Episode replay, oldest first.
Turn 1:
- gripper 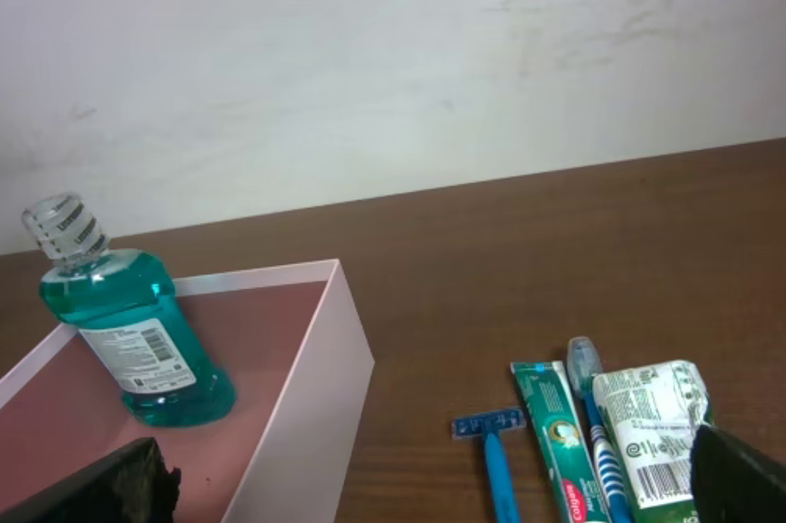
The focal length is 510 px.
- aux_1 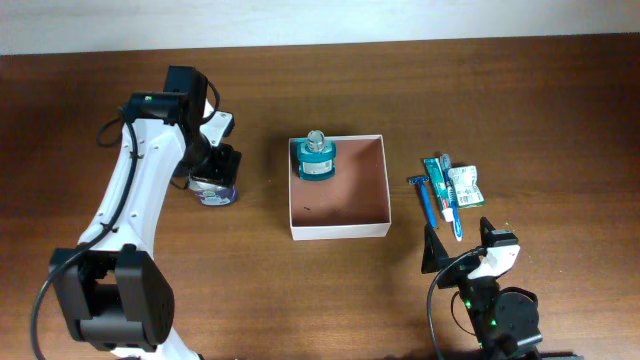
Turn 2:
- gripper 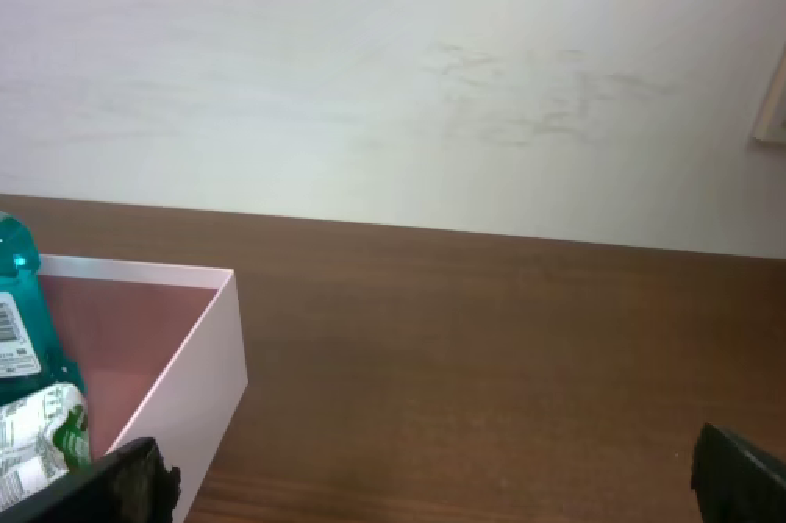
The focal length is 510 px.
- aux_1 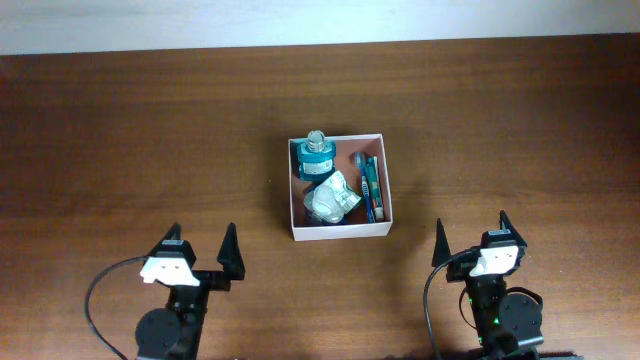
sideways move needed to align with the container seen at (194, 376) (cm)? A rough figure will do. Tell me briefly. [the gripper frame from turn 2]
Looks like 11 cm left.
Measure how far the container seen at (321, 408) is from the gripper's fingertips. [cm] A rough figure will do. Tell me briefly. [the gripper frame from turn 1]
19 cm.
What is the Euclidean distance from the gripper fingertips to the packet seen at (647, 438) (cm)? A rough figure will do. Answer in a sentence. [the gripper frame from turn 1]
Distance is 19 cm.
